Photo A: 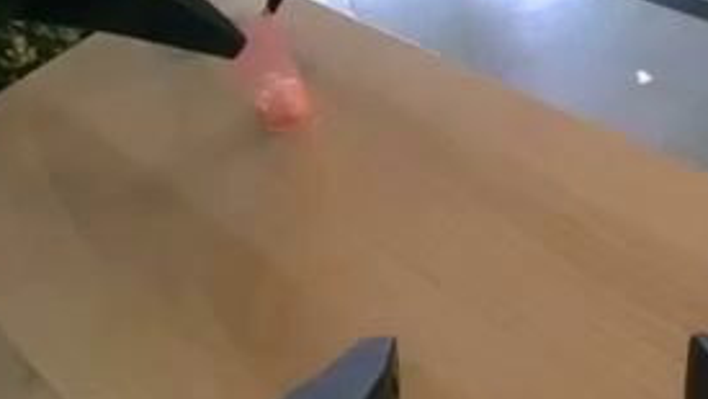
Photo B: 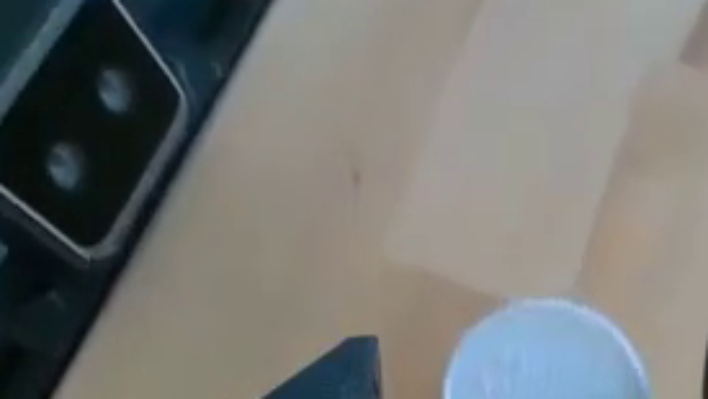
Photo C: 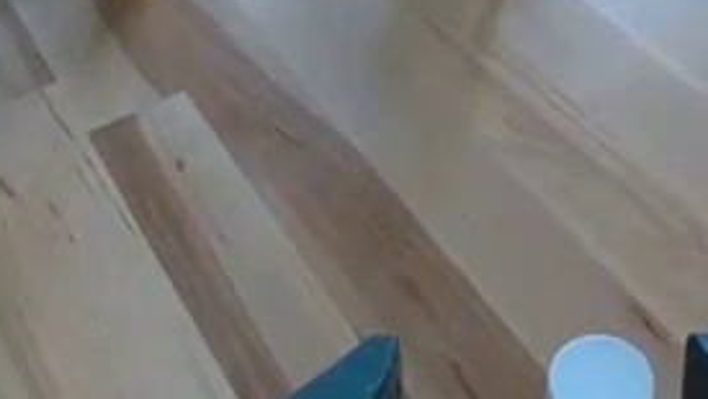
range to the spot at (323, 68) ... 38.2 cm.
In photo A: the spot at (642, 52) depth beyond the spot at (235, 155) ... 146.9 cm.
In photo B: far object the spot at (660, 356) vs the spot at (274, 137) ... The spot at (274, 137).
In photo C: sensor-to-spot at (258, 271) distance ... 31.4 cm.
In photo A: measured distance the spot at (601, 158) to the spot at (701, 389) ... 20.6 cm.
